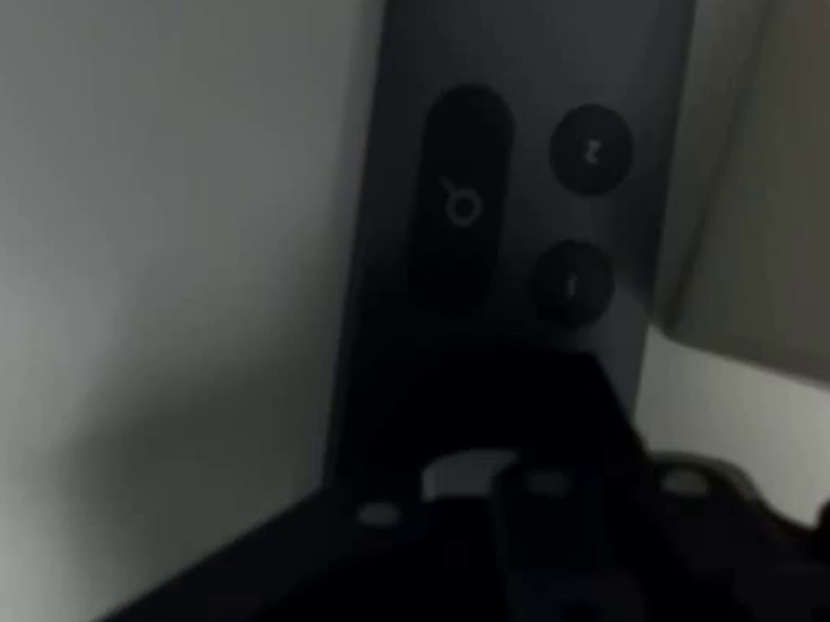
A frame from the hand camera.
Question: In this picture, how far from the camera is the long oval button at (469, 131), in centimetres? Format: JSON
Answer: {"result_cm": 16.9}

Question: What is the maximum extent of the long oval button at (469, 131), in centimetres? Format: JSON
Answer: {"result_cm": 3.2}

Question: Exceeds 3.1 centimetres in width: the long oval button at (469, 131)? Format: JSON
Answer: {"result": false}

